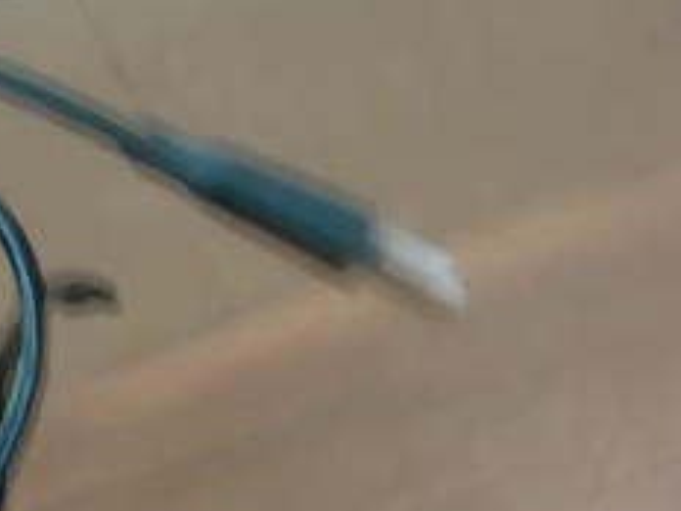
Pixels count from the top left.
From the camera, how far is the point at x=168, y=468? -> 52cm.
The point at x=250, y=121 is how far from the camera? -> 62cm.
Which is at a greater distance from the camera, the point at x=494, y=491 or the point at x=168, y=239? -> The point at x=168, y=239.
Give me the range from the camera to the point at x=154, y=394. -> 61cm.
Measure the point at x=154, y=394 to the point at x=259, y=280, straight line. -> 11cm.
